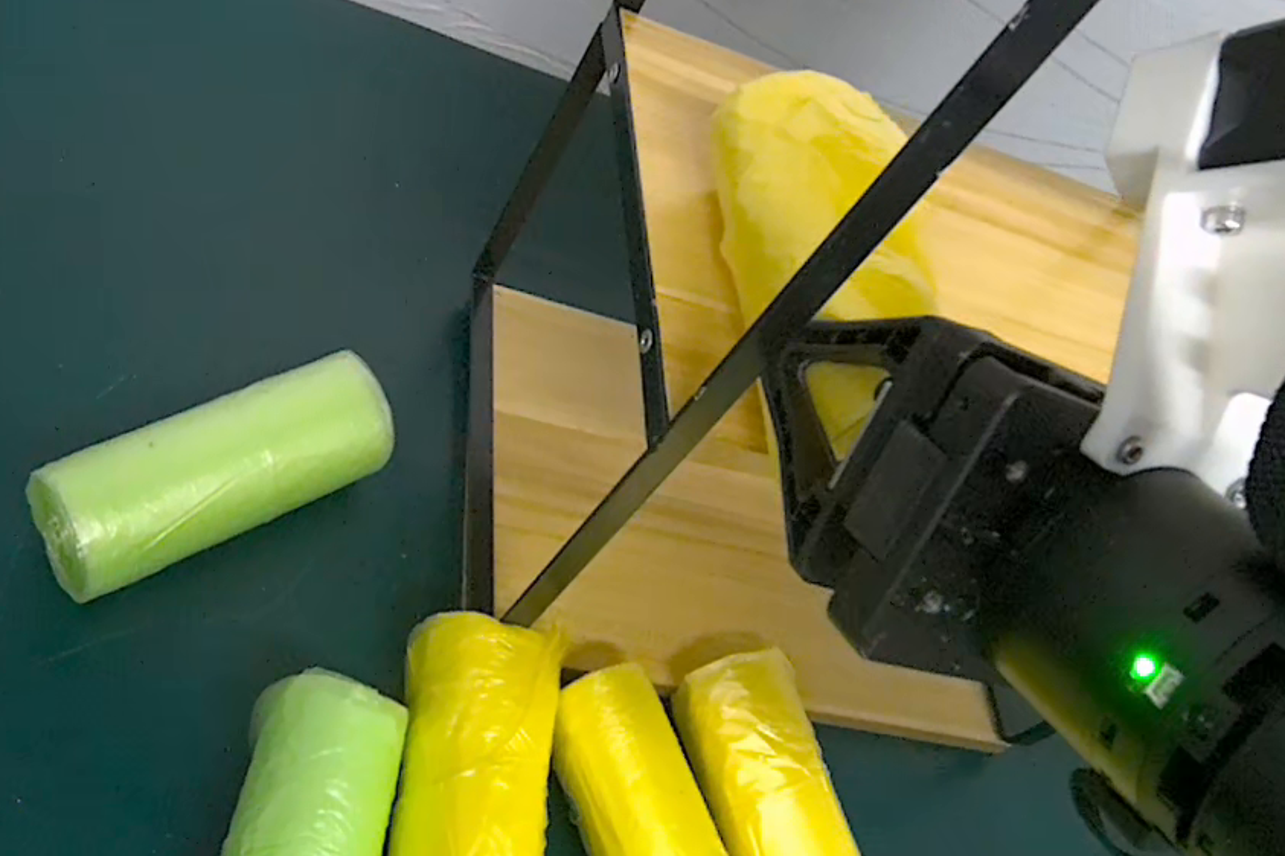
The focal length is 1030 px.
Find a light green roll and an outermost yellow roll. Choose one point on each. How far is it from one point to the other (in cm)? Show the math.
Light green roll: pixel (171, 488), depth ≈ 37.7 cm
Outermost yellow roll: pixel (741, 710), depth ≈ 40.9 cm
Gap in the image plane ≈ 23.2 cm
Depth gap = 40.9 - 37.7 = 3.2 cm
Total distance = √(gap in the image plane² + depth gap²) = √(23.2² + 3.2²) = 23.4 cm
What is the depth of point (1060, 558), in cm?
20.0
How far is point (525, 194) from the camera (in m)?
0.493
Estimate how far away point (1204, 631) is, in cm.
17.7
